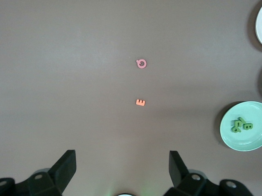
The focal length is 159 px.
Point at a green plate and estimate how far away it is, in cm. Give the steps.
Pixel: (230, 137)
Edge pixels: (240, 102), (240, 151)
Apparent size = 151 - 102 = 49 px
Real size ≈ 19.4 cm
Distance from the camera = focal length * real size / apparent size = 159 * 19.4 / 49 = 63.0 cm
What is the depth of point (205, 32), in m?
0.554
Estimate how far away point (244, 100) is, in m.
0.596
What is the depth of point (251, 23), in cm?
54.3
